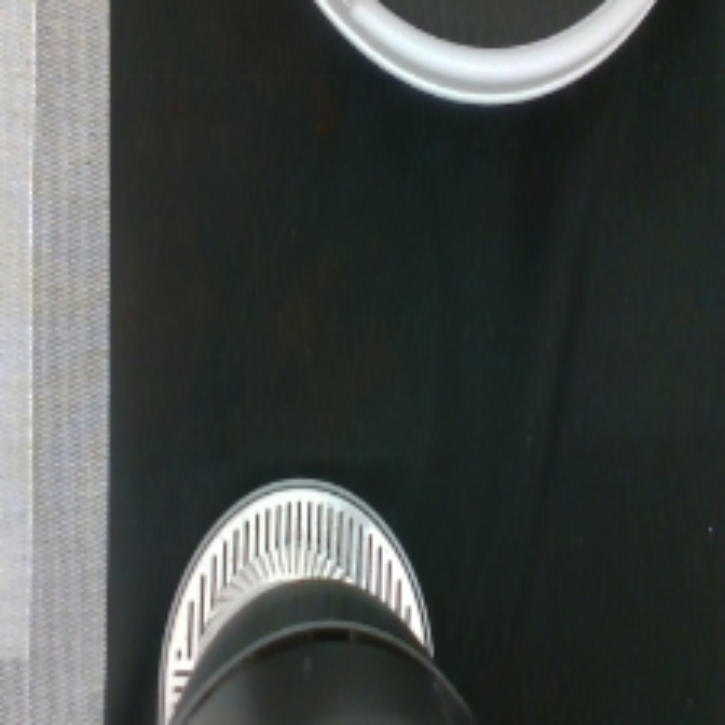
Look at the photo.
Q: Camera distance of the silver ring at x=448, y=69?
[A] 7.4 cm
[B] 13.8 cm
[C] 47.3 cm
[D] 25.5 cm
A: [C]
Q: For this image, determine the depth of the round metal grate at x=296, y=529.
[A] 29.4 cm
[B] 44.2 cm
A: [B]
